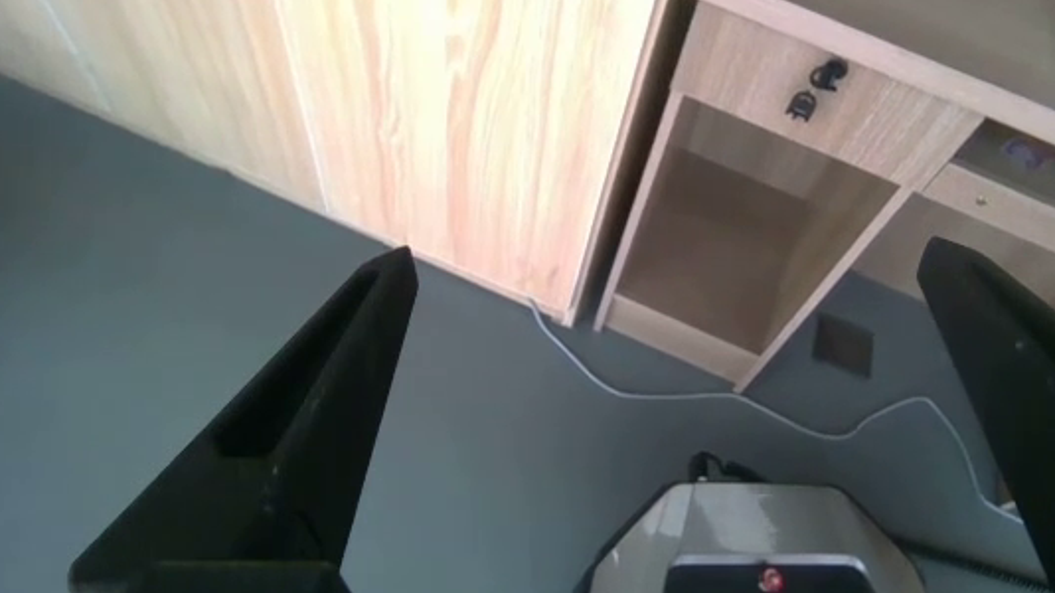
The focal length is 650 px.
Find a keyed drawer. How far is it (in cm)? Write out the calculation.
Position in the image: (795, 89)
Edges: (684, 43), (951, 153)
Apparent size = sqrt((951 - 684)^2 + (153 - 43)^2) = 289 px
Real size ≈ 29.4 cm
Distance = focal length * real size / apparent size = 650 * 29.4 / 289 = 66.1 cm
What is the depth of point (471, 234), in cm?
100.6
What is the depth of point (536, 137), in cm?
81.1
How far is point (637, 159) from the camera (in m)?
0.88
